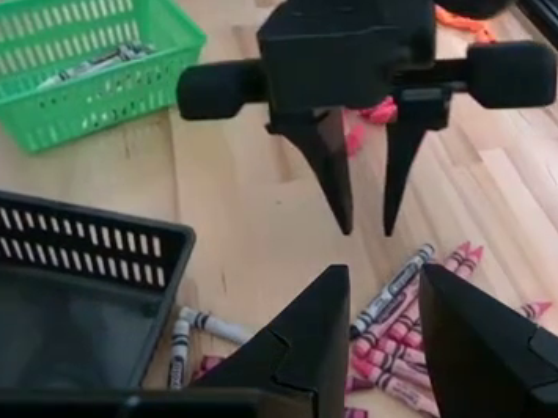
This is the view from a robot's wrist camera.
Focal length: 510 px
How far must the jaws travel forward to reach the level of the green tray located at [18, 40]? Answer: Approximately 0.306 metres.
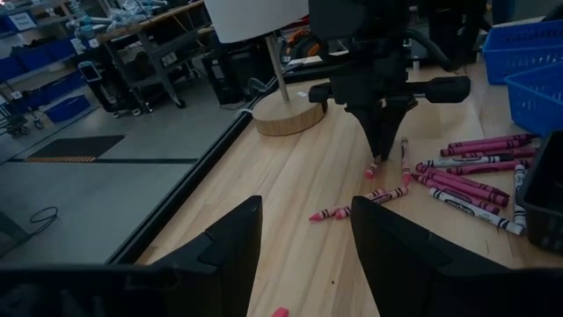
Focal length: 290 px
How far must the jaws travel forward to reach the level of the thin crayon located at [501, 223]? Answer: Approximately 0.119 metres.
